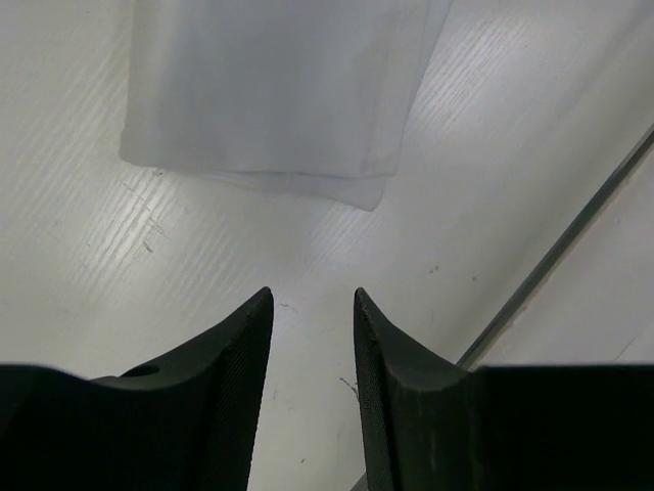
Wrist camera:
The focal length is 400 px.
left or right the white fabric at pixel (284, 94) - Left.
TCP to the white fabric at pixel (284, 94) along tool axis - 0.147 m.
